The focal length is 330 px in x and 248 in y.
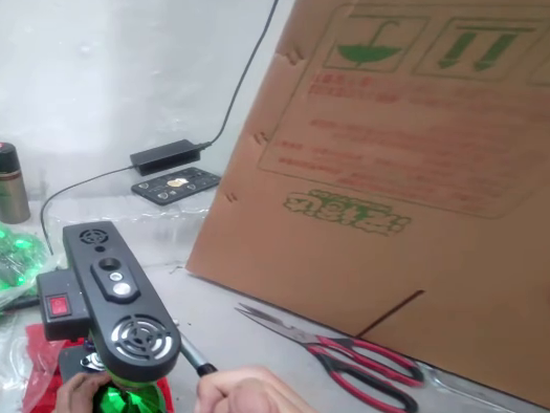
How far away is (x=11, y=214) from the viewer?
1.599 feet

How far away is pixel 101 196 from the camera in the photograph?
0.478 metres

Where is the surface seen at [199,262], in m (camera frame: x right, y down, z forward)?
(-0.100, 0.111, 0.509)

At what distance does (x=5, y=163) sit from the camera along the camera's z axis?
431 mm

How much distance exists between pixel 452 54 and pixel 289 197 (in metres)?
0.189

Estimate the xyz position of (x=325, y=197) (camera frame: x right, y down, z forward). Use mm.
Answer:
(48, -13, 424)

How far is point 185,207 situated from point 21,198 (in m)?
0.316

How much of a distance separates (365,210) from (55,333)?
0.341 metres

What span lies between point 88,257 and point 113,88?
1.661 ft

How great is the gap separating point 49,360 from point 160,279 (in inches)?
9.14

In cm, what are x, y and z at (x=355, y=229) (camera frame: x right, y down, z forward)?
(7.7, 3.3, 44.3)

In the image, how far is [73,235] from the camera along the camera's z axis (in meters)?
0.239

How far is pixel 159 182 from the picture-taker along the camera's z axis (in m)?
0.529

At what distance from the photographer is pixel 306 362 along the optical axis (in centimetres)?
47.6

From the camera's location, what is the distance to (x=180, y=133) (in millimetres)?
706

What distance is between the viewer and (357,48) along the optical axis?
0.332 meters

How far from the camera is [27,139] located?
0.528 m
